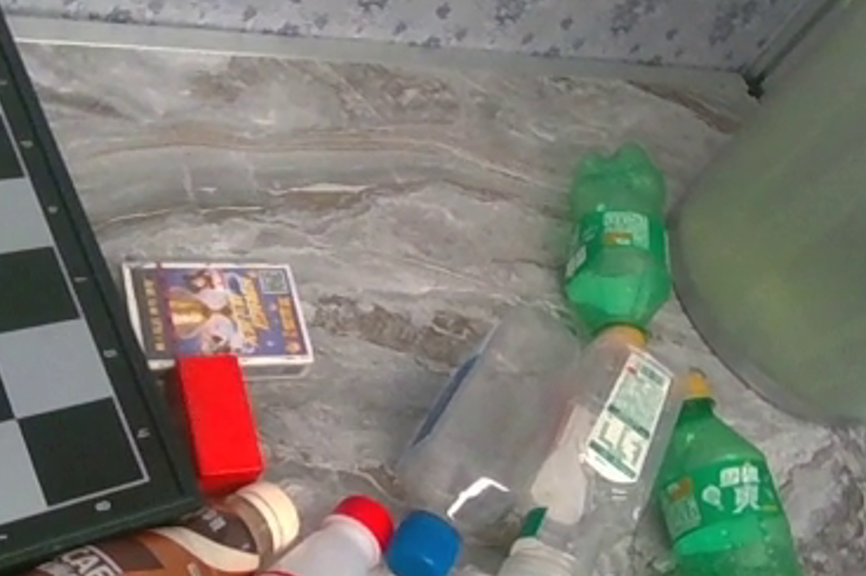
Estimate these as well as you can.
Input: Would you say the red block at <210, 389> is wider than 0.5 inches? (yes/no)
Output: yes
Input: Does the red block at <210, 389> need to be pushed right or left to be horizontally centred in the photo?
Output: right
